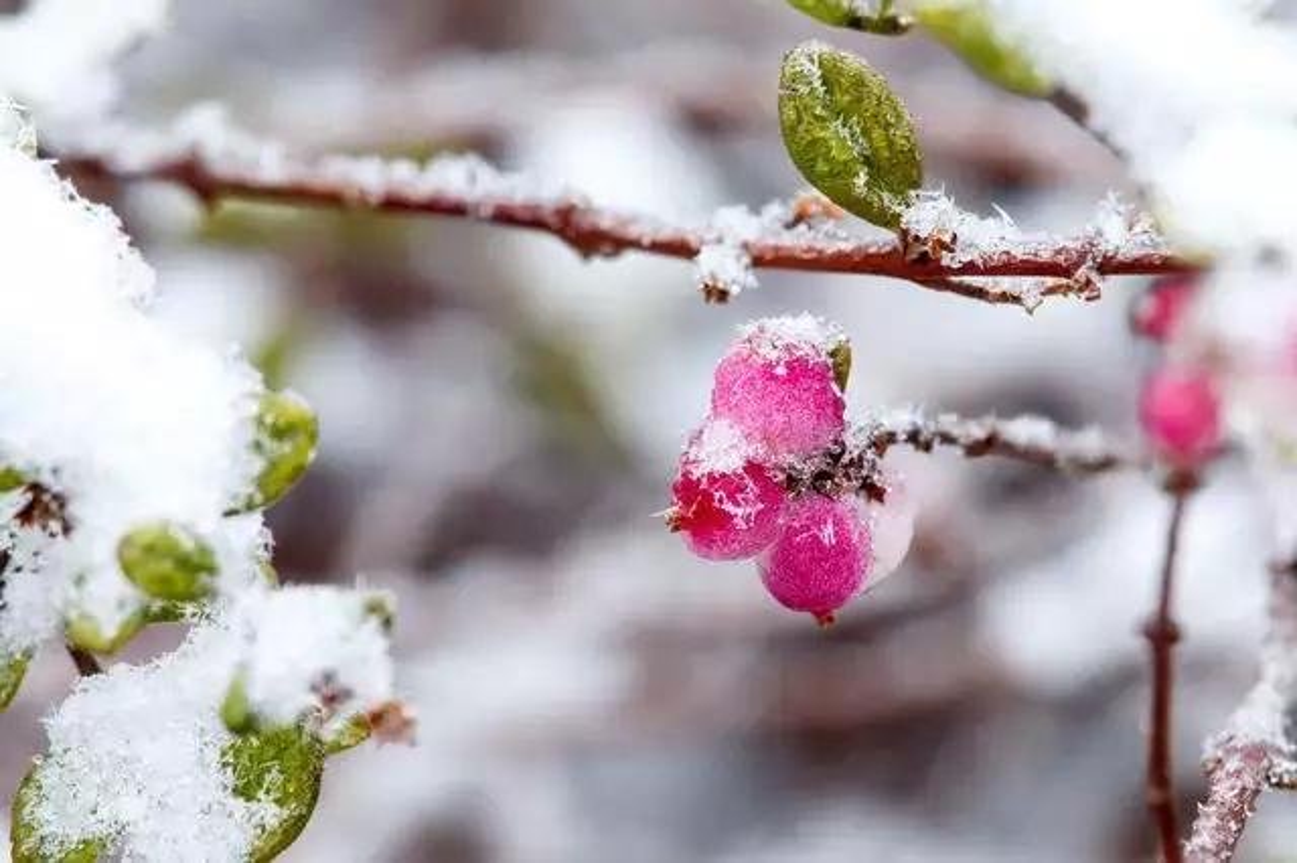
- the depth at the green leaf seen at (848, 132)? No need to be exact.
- 15 cm.
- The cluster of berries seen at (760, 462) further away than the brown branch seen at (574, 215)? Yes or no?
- No.
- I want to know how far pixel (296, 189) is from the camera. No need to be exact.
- 21 cm.
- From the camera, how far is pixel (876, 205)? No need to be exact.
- 15 cm.
